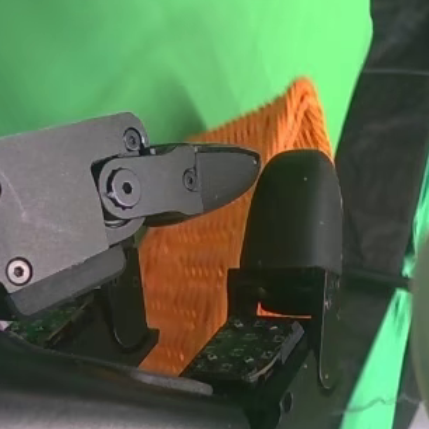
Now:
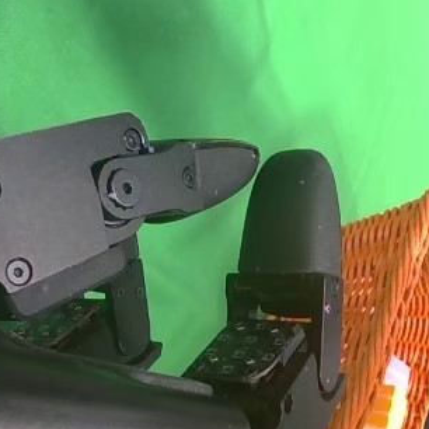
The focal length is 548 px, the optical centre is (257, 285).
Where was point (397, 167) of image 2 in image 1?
[283, 77]
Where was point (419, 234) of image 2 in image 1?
[286, 123]
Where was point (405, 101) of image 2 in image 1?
[286, 10]
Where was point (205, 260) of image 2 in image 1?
hidden
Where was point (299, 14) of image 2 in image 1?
out of view
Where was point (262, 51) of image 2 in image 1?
out of view
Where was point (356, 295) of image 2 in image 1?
hidden
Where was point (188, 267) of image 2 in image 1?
hidden
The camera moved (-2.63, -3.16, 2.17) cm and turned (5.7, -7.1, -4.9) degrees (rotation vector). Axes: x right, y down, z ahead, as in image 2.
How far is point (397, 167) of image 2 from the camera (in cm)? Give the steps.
In image 1: (283, 77)
Lens distortion: small
Corrected for the turn = (283, 77) rotated by (-5.7, 7.1, 4.9) degrees = (365, 140)
Disparity in x = 365 - 397 = -32 px
Pixels from centre = 365 - 257 = 108 px
Depth = (focal length * move right - pixels from centre * move ahead) / disparity = (548 * (-2.63) - 108 * 2.17) / (-32) = (-1441.24 - 234.36) / (-32) = -1675.6 / (-32) = 52.4 cm
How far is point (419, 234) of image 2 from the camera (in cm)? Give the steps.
In image 1: (286, 123)
Lens distortion: small
Corrected for the turn = (286, 123) rotated by (-5.7, 7.1, 4.9) degrees = (365, 185)
Disparity in x = 365 - 419 = -54 px
Pixels from centre = 365 - 257 = 108 px
Depth = (focal length * move right - pixels from centre * move ahead) / disparity = (548 * (-2.63) - 108 * 2.17) / (-54) = (-1441.24 - 234.36) / (-54) = -1675.6 / (-54) = 31.0 cm
